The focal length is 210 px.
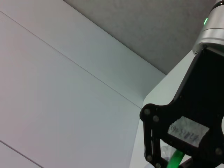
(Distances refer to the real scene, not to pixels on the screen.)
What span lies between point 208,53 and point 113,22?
84.0cm

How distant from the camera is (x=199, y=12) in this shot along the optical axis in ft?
2.873

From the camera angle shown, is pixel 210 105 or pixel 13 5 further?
pixel 13 5

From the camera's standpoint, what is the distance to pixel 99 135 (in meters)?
0.613

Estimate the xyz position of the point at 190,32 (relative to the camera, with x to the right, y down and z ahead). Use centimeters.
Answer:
(34.8, -22.8, 93.0)

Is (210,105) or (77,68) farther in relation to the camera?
(77,68)

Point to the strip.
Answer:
(175, 159)

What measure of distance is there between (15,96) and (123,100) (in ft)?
1.203

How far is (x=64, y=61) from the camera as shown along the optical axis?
735mm

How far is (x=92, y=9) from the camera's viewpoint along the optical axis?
981 mm

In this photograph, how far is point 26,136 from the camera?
0.504m

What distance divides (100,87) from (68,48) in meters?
0.197

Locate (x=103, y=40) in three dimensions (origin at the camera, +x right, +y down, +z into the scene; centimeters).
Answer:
(-2.6, -20.1, 96.3)

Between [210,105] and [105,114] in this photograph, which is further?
[105,114]

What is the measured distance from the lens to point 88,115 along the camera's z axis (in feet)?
2.100

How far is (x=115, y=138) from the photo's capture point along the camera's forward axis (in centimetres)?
63.7

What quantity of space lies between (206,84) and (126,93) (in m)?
0.617

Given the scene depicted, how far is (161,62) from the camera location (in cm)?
104.1
